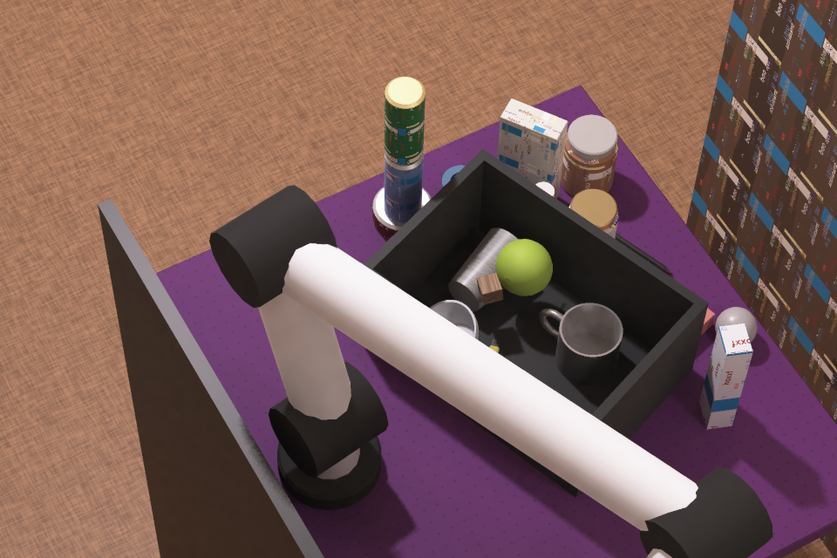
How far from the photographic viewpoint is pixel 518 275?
9.716 ft

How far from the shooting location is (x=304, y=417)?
9.089 ft

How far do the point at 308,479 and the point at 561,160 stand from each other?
58.6cm

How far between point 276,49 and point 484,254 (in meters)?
1.55

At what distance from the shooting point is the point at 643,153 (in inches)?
171.33

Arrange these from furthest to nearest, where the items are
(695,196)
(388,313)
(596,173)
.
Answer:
(695,196), (596,173), (388,313)

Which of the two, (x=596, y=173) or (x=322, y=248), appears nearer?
(x=322, y=248)

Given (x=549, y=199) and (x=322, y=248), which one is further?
(x=549, y=199)

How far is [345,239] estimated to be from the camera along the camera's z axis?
10.262 ft

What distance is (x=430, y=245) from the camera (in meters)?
3.02

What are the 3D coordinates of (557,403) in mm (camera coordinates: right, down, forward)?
(161, 144, 2566)

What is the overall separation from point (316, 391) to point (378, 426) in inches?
4.59

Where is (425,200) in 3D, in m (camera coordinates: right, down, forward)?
(0.010, -0.112, 3.125)

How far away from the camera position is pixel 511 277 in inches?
116.86

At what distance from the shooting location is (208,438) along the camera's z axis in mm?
2891

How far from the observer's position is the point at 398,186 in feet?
9.92

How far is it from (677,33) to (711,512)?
7.054ft
